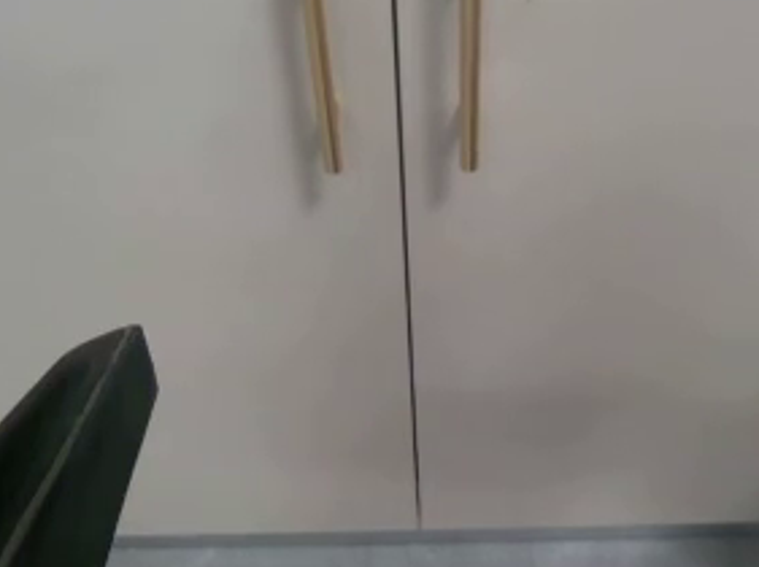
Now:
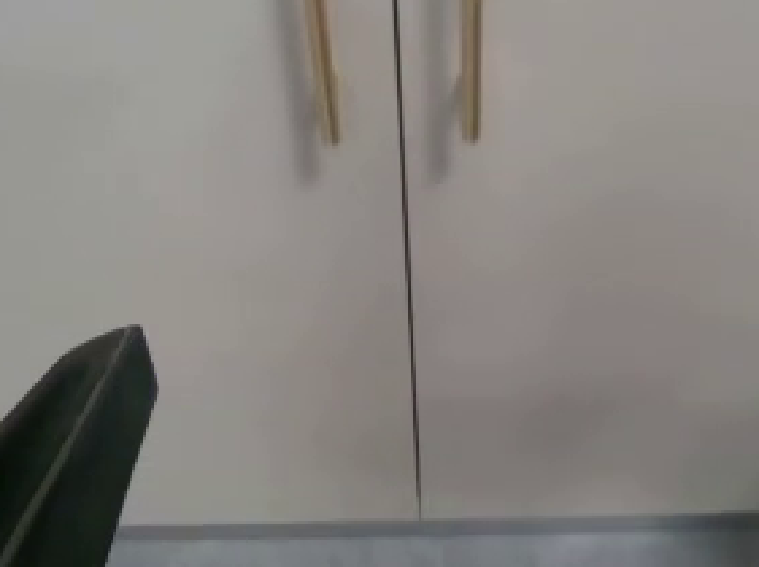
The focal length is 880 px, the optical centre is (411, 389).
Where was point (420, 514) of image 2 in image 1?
[419, 522]
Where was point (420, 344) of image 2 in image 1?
[419, 360]
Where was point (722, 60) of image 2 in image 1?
[715, 89]
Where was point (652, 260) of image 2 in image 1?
[647, 280]
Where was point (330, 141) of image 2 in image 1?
[332, 170]
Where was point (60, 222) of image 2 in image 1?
[66, 244]
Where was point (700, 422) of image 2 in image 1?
[695, 435]
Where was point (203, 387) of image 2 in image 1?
[206, 401]
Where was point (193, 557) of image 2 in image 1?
[195, 564]
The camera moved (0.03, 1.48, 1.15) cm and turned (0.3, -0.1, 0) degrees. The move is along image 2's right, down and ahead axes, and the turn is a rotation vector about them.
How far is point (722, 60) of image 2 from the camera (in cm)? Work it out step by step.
Match in image 1: (715, 89)
Lens distortion: small
With the camera's turn undone = (715, 89) rotated by (-0.3, 0.1, 0) degrees = (716, 94)
Disparity in y = 94 - 60 = 34 px
Pixels from centre = 94 - 389 = -295 px
Depth = (focal length × move down - pixels from centre × move ahead) / disparity = (880 × 1.48 - (-295) × 1.15) / 34 = (1302.4 - (-339.25)) / 34 = 1641.65 / 34 = 48.3 cm
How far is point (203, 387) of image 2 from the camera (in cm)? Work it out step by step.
Match in image 1: (206, 401)
Lens distortion: small
With the camera's turn undone = (206, 401) rotated by (-0.3, 0.1, 0) degrees = (208, 406)
Disparity in y = 406 - 387 = 19 px
Pixels from centre = 406 - 389 = 17 px
Depth = (focal length × move down - pixels from centre × move ahead) / disparity = (880 × 1.48 - 17 × 1.15) / 19 = (1302.4 - 19.55) / 19 = 1282.85 / 19 = 67.5 cm
